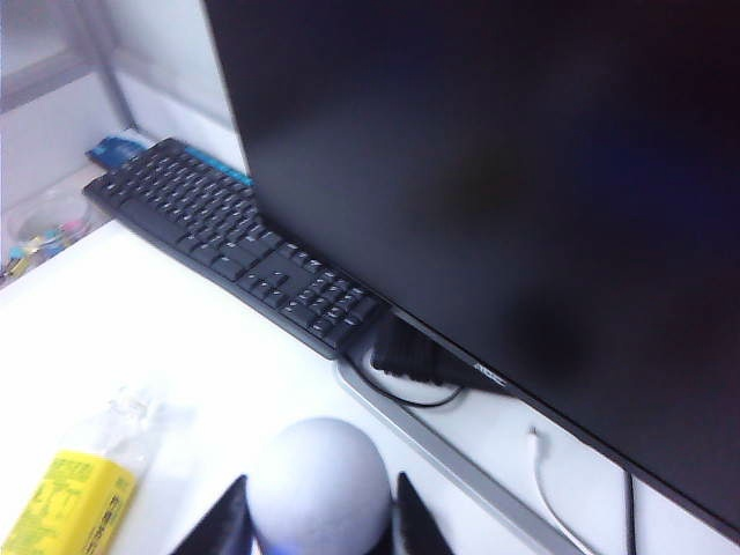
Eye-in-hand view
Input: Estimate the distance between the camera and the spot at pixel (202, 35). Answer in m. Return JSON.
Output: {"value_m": 0.591}
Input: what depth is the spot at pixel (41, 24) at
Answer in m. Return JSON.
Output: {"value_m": 0.707}
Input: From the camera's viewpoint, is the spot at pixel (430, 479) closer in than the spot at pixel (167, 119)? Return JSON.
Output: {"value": true}
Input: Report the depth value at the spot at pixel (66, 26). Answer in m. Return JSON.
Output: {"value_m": 0.721}
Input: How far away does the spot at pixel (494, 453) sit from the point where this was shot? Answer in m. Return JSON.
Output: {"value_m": 0.435}
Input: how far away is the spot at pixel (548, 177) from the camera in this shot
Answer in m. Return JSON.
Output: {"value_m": 0.241}
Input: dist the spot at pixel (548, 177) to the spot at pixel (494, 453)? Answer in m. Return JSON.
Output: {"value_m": 0.274}
